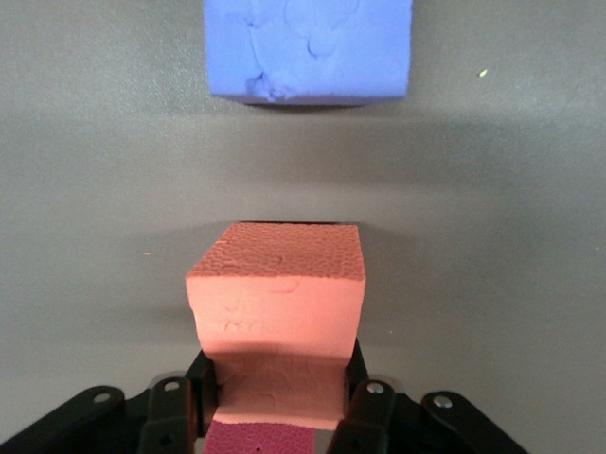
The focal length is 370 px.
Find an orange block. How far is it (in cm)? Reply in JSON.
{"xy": [276, 288], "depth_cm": 12.1}
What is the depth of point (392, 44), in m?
0.108
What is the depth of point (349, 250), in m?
0.146
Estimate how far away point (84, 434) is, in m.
0.095
